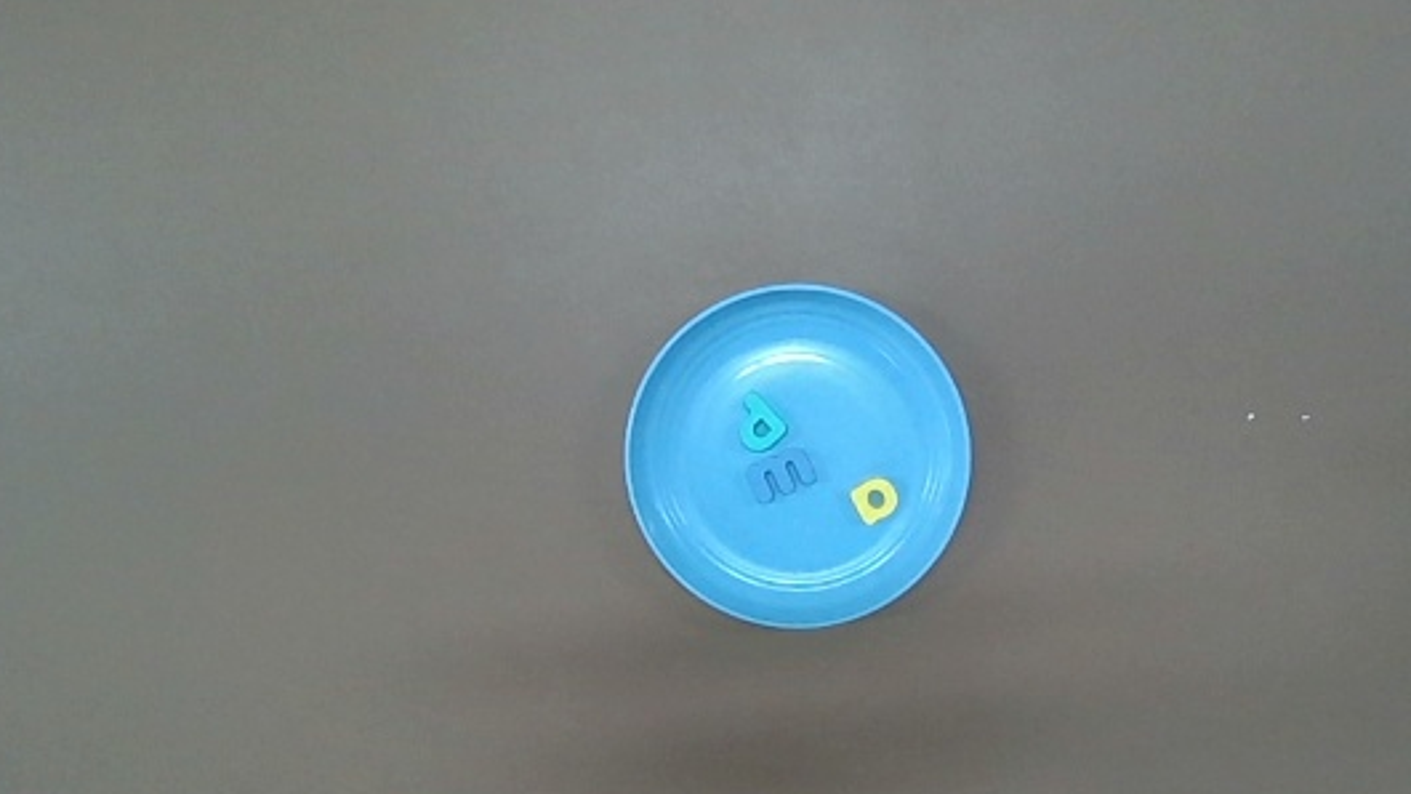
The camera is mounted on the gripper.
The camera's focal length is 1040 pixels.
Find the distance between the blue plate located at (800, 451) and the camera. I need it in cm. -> 60.8 cm.
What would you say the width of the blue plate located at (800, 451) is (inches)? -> 7.7 in.
